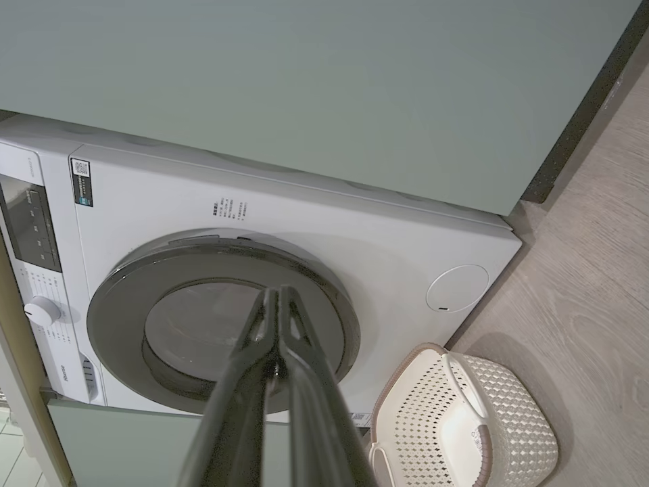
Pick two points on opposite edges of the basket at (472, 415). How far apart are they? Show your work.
Actual size ≈ 30.4 cm
Edges: (373, 415), (543, 415)
Size in pixels = 543 − 373 = 170 px
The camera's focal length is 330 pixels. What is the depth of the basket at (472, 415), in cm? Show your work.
Depth = focal length × actual size / size in pixels = 330 × 30.4 / 170 = 59.0 cm
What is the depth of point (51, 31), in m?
0.354
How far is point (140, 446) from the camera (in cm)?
85.8
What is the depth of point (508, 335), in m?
0.565
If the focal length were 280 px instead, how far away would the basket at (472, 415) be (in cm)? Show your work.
Depth = focal length × actual size / size in pixels = 280 × 30.4 / 170 = 50.1 cm
